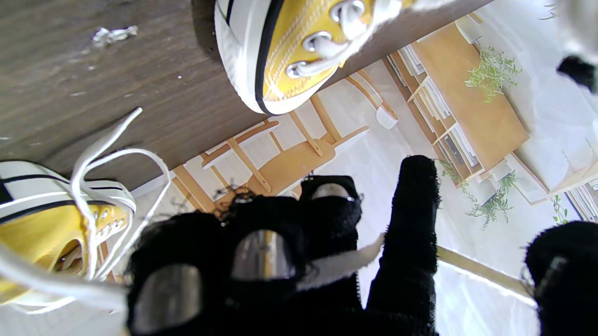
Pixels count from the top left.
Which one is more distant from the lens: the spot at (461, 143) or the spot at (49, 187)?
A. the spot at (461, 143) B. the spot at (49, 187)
A. the spot at (461, 143)
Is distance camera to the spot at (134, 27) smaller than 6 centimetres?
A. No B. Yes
A. No
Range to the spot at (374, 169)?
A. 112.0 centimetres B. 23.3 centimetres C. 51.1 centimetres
C. 51.1 centimetres
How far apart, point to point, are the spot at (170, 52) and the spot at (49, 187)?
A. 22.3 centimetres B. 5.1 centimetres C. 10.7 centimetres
C. 10.7 centimetres
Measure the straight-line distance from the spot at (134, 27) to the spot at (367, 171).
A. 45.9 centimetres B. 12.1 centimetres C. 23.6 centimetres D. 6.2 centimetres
A. 45.9 centimetres
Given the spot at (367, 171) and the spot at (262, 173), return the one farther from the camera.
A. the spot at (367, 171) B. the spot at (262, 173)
A. the spot at (367, 171)
